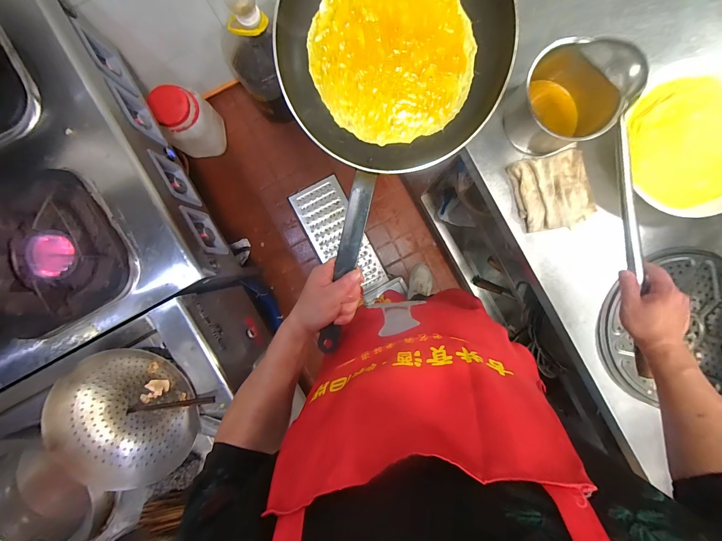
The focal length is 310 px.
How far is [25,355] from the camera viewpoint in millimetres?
681

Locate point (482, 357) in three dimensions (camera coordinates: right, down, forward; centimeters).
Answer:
(14.1, 10.1, 35.7)

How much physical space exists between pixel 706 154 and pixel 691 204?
0.096m

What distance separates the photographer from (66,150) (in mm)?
667

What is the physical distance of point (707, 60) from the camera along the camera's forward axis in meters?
0.660

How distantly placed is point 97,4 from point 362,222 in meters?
1.158

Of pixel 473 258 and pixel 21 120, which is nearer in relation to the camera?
pixel 21 120

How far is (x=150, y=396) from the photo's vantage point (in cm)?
72.7

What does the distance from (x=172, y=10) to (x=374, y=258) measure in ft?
3.738

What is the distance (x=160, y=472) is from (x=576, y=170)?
1138 millimetres

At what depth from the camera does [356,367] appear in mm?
397

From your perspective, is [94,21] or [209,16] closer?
[94,21]

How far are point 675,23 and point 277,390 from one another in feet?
3.557

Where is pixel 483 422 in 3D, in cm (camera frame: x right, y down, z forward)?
(11.1, 13.7, 27.8)

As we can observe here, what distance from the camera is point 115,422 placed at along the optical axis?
72.0 centimetres

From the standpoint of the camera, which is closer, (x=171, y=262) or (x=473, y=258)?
(x=171, y=262)

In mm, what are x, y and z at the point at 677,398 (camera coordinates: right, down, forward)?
(414, 168, 404)

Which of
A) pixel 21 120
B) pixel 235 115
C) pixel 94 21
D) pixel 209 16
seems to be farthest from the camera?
pixel 235 115

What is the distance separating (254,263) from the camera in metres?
1.436

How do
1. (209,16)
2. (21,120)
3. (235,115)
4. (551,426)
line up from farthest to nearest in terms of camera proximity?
(235,115) > (209,16) > (21,120) > (551,426)

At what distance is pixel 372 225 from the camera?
4.724ft

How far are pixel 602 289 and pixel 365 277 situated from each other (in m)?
0.936

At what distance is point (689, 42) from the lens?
0.669m
